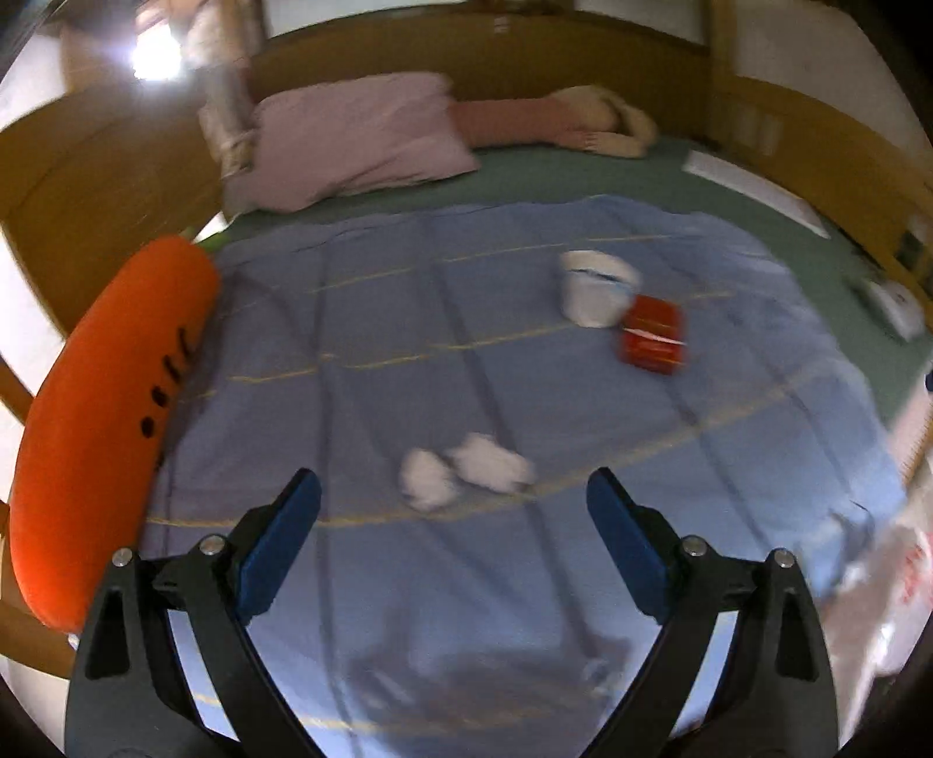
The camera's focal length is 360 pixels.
**Question:** Sanity check: how long is the white tissue at pixel (484, 464) really (centimetres)?
**Answer:** Approx. 5.3 cm

**Question:** I'd like to know the width of the white tissue at pixel (484, 464). I need it in centimetres.
**Answer:** Approx. 3.2 cm

**Question:** hey which is further back, the red snack wrapper or the white tissue at pixel (484, 464)
**Answer:** The red snack wrapper

**Question:** Estimate how far the red snack wrapper at pixel (652, 325) lies from the white tissue at pixel (484, 464) in the physical scene. I need it in centimetres.
**Answer:** Approx. 21.8 cm

